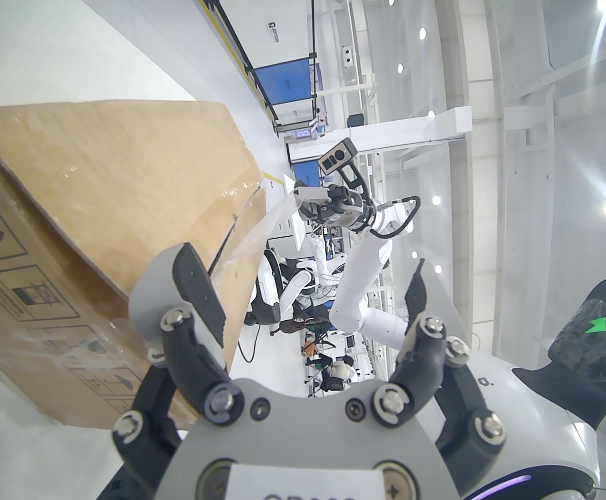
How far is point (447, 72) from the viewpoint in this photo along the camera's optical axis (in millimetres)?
5206

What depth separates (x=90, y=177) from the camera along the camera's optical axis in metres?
0.095

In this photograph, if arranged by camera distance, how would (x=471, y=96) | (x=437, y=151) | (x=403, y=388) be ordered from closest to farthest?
(x=403, y=388), (x=471, y=96), (x=437, y=151)

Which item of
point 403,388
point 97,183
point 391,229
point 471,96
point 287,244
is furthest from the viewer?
point 471,96

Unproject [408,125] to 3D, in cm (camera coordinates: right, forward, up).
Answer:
(251.6, 566.6, 319.4)

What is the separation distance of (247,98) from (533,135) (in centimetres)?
589.8

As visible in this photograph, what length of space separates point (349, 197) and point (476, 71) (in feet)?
23.518

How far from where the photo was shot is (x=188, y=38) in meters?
1.770

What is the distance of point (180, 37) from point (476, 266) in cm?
719.1

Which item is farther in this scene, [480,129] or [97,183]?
[480,129]

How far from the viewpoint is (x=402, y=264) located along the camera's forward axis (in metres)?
6.821

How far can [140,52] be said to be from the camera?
369 mm

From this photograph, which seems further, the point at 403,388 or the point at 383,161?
the point at 383,161

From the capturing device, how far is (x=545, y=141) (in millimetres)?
4220

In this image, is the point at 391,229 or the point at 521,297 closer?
the point at 391,229

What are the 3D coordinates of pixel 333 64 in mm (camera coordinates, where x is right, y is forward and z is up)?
(596, 5504, 4684)

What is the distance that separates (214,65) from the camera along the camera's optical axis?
227.7 cm

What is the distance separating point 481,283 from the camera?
19.393 feet

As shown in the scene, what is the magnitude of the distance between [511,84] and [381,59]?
123.72 inches

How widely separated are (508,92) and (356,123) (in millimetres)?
3602

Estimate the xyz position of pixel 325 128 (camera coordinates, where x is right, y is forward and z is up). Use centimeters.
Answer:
(45.9, 622.1, 339.7)

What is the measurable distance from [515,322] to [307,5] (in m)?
7.736

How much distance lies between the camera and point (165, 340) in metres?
0.068
